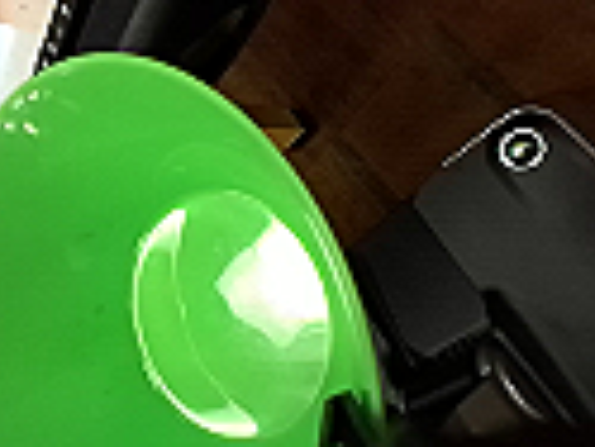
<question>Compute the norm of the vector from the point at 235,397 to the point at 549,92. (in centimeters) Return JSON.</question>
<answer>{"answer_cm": 84.7}</answer>
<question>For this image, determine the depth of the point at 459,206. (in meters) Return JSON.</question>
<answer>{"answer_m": 0.641}</answer>
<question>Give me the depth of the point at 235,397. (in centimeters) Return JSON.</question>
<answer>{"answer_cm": 18.1}</answer>
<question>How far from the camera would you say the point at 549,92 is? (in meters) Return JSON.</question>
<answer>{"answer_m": 0.798}</answer>
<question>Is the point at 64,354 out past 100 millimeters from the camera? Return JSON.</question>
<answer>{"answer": true}</answer>
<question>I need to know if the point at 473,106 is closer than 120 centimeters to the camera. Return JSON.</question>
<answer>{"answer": true}</answer>
